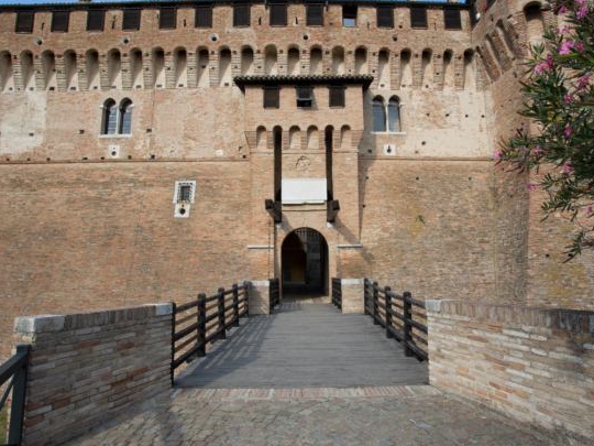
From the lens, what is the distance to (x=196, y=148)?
1681 centimetres

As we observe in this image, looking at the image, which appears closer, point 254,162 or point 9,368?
point 9,368

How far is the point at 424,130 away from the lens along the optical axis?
659 inches

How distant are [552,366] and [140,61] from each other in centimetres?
1970

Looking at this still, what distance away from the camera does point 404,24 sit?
55.5 feet

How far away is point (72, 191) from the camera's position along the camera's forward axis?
16592 mm

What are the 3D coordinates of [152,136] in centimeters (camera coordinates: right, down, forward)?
(-681, -412, 1703)

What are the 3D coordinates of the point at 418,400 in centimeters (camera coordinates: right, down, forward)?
(162, 234, 465)

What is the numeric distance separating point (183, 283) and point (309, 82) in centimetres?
1002

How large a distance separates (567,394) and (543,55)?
14455 mm

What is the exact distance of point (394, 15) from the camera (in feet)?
55.8

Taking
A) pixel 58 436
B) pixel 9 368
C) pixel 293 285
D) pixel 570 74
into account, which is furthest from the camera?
pixel 293 285

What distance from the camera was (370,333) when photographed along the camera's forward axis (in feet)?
27.7

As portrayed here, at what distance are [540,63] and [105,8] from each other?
20112 mm

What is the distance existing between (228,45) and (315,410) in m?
16.8

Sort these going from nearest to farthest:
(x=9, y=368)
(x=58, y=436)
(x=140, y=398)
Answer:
(x=9, y=368) → (x=58, y=436) → (x=140, y=398)

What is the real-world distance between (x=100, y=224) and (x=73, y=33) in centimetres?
947

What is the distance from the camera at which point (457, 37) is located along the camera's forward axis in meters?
16.7

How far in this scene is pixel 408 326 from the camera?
253 inches

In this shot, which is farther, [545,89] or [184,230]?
[184,230]

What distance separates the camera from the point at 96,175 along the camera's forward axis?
1678cm

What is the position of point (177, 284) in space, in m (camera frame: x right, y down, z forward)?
(-4.93, 2.55, 14.97)

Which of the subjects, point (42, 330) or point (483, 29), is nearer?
point (42, 330)
